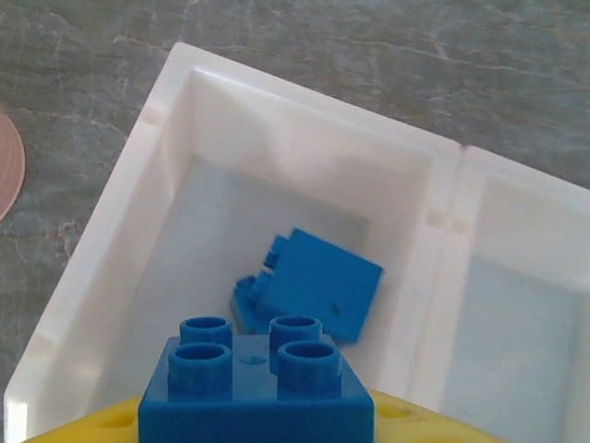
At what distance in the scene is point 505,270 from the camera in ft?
0.88

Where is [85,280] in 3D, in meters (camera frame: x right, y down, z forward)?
(-0.069, 0.019, 0.155)

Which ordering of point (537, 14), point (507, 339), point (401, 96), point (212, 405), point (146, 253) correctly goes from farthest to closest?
point (537, 14)
point (401, 96)
point (507, 339)
point (146, 253)
point (212, 405)

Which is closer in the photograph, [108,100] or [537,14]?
[108,100]

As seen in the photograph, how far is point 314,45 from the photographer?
11.72 inches

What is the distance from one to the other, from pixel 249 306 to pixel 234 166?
0.264ft

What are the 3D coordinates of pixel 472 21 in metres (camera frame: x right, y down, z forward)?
(0.113, -0.128, 0.326)

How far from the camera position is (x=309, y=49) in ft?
0.97

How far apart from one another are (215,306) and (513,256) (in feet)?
0.49

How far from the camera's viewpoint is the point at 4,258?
225 millimetres

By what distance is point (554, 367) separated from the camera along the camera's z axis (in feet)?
0.84

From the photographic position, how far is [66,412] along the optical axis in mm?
177

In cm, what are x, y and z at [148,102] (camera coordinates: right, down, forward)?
(-5.5, -4.4, 18.0)

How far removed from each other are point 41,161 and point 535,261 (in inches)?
10.05

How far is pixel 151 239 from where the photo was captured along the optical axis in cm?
22.4

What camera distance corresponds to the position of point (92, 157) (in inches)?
9.84

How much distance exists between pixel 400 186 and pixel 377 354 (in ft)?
0.25

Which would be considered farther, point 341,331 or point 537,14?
point 537,14

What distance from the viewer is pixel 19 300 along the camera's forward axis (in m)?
0.22

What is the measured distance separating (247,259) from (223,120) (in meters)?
0.07

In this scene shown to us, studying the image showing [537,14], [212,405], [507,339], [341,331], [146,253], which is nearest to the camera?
[212,405]

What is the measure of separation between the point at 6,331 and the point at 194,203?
0.11m

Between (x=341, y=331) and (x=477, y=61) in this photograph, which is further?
(x=477, y=61)
